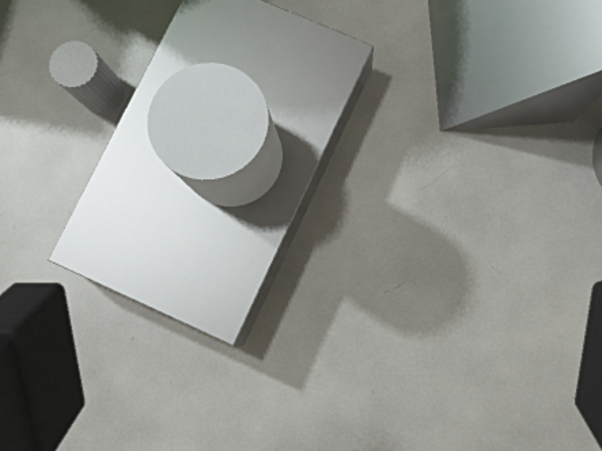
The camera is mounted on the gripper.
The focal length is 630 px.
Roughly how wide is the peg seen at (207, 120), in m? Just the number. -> 0.041
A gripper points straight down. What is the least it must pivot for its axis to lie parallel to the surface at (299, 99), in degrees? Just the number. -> 90
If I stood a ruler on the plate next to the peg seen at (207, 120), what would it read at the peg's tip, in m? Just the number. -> 0.042
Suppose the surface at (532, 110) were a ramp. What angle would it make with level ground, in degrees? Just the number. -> 90
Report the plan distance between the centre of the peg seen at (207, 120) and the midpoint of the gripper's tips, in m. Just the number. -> 0.085
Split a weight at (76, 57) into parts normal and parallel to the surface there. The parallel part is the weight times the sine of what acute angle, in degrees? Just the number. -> 0
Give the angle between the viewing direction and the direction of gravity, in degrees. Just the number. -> 11
